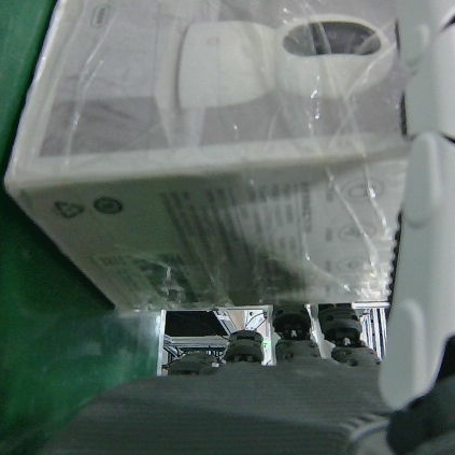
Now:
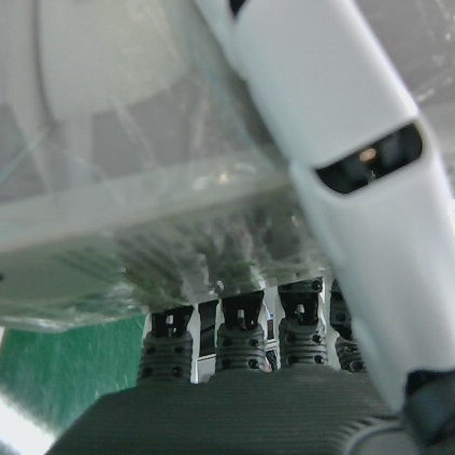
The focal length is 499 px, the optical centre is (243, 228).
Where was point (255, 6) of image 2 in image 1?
moved
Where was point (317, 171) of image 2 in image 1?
moved
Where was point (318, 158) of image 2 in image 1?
moved
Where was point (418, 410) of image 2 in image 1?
on the gripper
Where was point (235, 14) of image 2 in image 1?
moved
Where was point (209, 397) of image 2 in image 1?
on the gripper
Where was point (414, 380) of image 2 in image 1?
on the gripper
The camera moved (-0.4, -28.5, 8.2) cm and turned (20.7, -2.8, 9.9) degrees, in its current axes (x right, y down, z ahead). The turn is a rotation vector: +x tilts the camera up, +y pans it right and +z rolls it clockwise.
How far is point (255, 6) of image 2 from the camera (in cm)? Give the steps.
In image 1: it moved, so can't triangulate
Estimated depth ≈ 7.9 cm
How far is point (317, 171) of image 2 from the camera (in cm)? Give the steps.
In image 1: it moved, so can't triangulate
Estimated depth ≈ 7.7 cm
